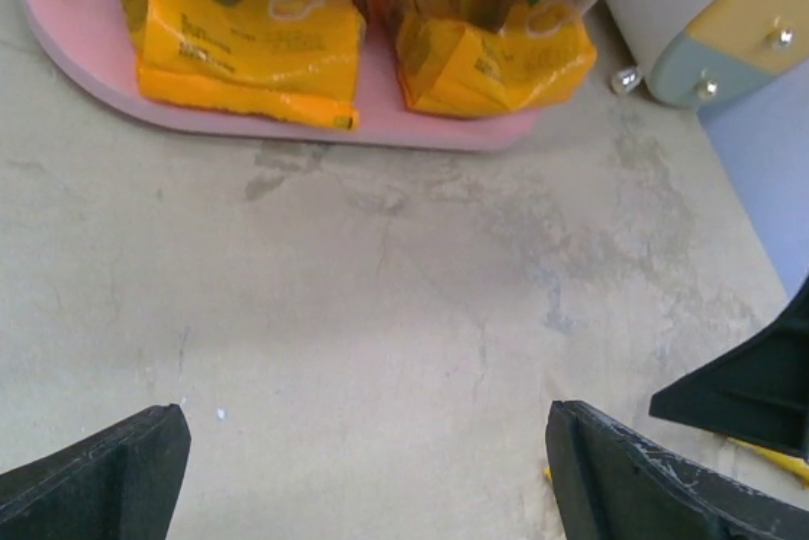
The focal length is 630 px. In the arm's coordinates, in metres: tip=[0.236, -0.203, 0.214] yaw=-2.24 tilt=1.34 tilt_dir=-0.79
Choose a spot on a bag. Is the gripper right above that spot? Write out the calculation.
Bag: at (244, 22)
Where the gripper would land: (197, 528)
Gap right in the picture ≈ -0.030 m, ignoring height (the point only appears right of the landing spot because of the viewpoint)
Gap up in the picture ≈ 0.263 m
Picture right, in the arm's axes = (cos(yaw), sin(yaw)) = (cos(-2.24), sin(-2.24)) = (-0.620, -0.784)
Picture up, in the arm's axes = (-sin(yaw), cos(yaw)) = (0.784, -0.620)
Move = gap right × picture right + gap up × picture up = -0.030 × (-0.620, -0.784) + 0.263 × (0.784, -0.620) = (0.225, -0.140) m
New position = tip + move = (0.236, -0.203) + (0.225, -0.140) = (0.461, -0.343) m
Length of the move = √(0.225² + (-0.140)²) = 0.265 m
Lined up (within 0.02 m)? 0.265 ≥ 0.02, so no
